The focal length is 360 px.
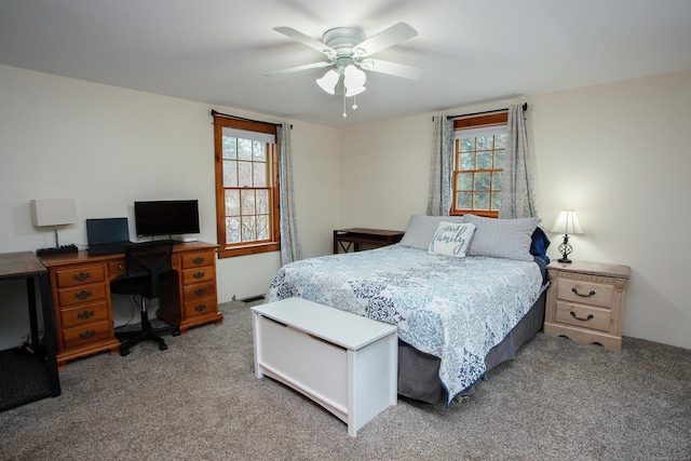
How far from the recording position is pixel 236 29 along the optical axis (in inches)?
87.9

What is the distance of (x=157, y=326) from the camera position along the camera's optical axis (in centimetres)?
358

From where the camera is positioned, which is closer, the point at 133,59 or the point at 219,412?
the point at 219,412

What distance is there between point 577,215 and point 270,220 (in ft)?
11.6

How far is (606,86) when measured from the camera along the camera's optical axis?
3.30 meters

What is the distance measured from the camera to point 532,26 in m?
2.18

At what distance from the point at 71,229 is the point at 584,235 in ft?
15.7

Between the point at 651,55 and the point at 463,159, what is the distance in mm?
1935

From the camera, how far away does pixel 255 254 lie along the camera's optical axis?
15.1ft

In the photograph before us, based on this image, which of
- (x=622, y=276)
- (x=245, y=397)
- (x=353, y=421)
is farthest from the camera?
(x=622, y=276)

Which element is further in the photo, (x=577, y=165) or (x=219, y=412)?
(x=577, y=165)

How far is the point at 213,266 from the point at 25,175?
167cm

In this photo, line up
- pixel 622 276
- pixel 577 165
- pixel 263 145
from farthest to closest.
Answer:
pixel 263 145
pixel 577 165
pixel 622 276

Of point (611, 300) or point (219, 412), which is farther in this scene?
point (611, 300)

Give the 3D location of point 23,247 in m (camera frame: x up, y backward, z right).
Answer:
(-0.14, -2.97, -2.67)

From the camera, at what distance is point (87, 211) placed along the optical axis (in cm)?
328

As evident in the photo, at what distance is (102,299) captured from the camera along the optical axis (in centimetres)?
290

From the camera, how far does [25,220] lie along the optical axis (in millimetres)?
2971

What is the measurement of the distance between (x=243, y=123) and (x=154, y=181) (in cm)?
126

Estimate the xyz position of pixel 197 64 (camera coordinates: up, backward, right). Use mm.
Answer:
(1300, -2809, -1161)

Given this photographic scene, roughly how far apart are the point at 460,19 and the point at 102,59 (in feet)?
8.48

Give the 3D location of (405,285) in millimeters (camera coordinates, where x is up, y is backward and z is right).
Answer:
(-366, -2389, 399)

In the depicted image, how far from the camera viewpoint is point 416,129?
4629 mm
